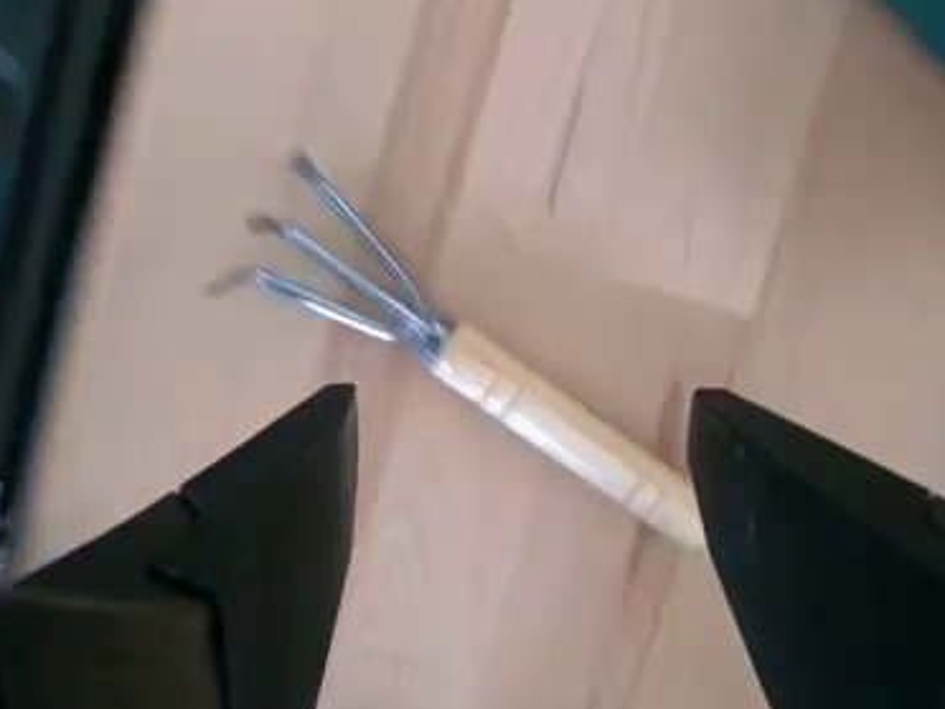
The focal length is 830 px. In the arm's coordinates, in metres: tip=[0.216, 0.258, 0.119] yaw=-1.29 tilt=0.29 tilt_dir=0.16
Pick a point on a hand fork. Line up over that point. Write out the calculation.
Hand fork: at (461, 351)
Going straight down, the gripper lands at: (478, 317)
Error right in the picture ~ -0.005 m
Error up in the picture ~ -0.009 m
Picture right, in the arm's axes = (cos(yaw), sin(yaw)) = (cos(-1.29), sin(-1.29)) = (0.277, -0.961)
Picture up, in the arm's axes = (-sin(yaw), cos(yaw)) = (0.961, 0.277)
Move = error right * picture right + error up * picture up = -0.005 * (0.277, -0.961) + (-0.009) * (0.961, 0.277) = (-0.010, 0.002) m
New position = tip + move = (0.216, 0.258) + (-0.010, 0.002) = (0.206, 0.260) m
Length of the move = sqrt((-0.010)**2 + 0.002**2) = 0.010 m
Lined up before moving (within 0.02 m)? 0.010 < 0.02, so yes
